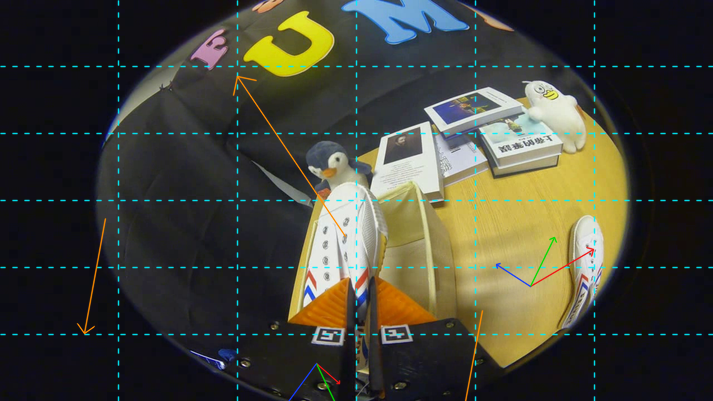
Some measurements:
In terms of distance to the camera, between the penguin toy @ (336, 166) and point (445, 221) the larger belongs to the penguin toy @ (336, 166).
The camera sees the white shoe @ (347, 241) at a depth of 14.9 centimetres.
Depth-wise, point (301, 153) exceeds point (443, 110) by 43.7 centimetres.
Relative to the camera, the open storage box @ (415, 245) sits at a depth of 33.6 centimetres.
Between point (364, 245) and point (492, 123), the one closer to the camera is point (364, 245).
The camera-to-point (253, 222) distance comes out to 79.2 centimetres.
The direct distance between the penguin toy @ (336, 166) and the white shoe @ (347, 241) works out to 31.0 centimetres.
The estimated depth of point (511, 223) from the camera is 24.8 centimetres.
